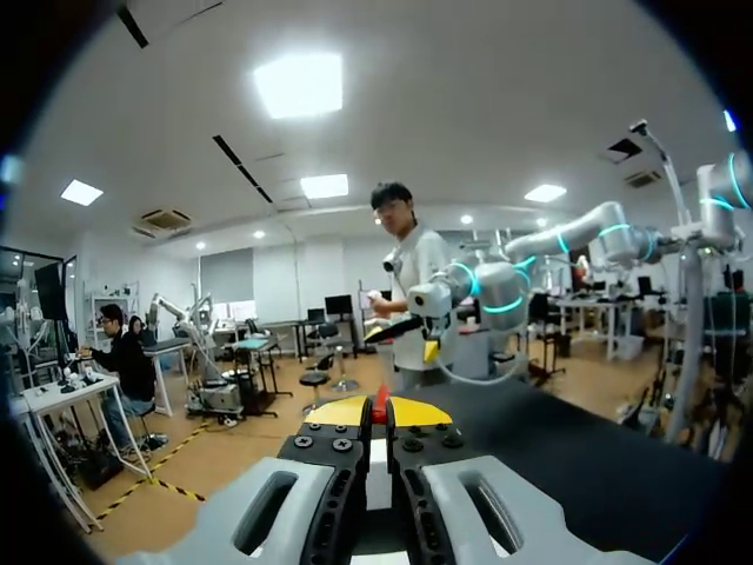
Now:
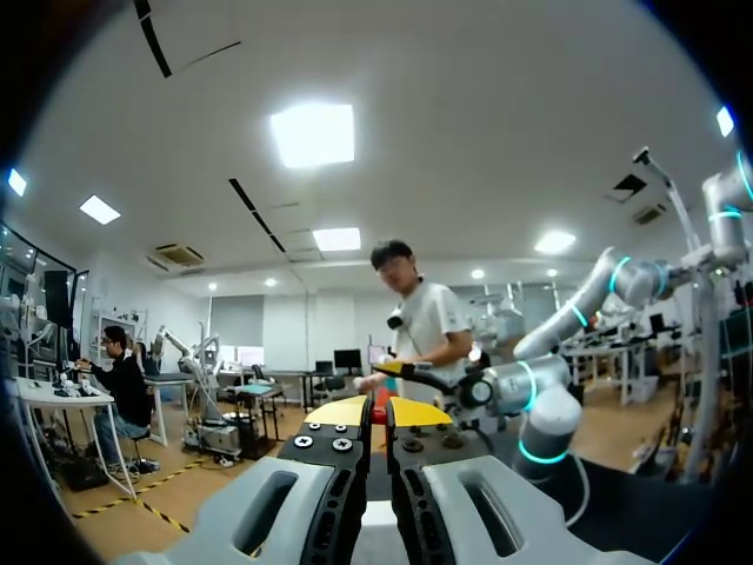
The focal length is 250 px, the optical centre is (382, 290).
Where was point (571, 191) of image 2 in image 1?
[564, 145]
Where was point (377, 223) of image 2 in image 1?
[366, 168]
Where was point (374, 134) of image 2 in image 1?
[363, 83]
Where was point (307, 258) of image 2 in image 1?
[295, 207]
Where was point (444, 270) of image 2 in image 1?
[434, 214]
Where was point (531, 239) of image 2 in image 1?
[522, 189]
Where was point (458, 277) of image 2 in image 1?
[447, 221]
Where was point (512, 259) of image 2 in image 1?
[502, 207]
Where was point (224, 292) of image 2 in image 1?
[212, 250]
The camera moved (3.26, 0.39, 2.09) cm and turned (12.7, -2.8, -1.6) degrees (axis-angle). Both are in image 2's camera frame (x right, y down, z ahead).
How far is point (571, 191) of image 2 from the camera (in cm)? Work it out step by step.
In image 1: (564, 145)
Lens distortion: too large to triangulate
Depth ≈ 217.4 cm
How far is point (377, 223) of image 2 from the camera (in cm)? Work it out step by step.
In image 1: (366, 168)
Lens distortion: too large to triangulate
Depth ≈ 297.9 cm
